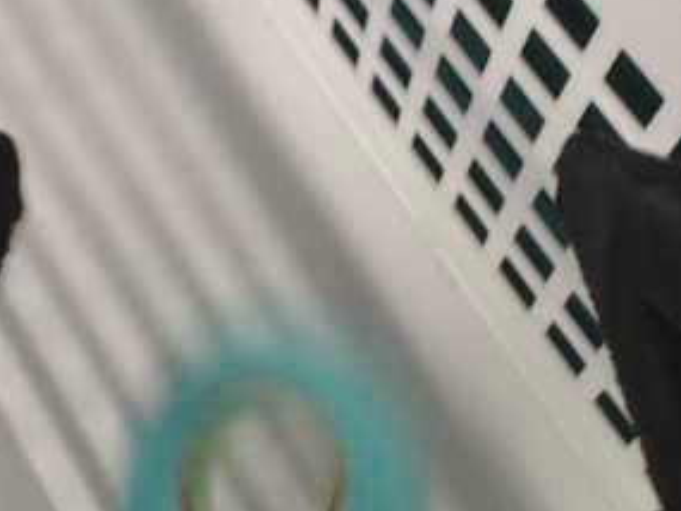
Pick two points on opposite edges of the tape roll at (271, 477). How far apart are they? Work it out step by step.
Physical size ~ 5.7 cm
Opposite edges: (132, 477), (419, 477)
Apparent size = 419 - 132 = 287 px
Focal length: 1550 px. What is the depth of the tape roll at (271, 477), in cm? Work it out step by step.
Depth = focal length * physical size / apparent size = 1550 * 5.7 / 287 = 30.8 cm
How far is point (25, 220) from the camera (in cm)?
33.3
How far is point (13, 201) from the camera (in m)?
0.151
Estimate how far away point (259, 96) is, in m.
0.347
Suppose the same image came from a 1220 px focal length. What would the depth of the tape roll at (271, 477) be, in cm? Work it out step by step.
Depth = focal length * physical size / apparent size = 1220 * 5.7 / 287 = 24.2 cm
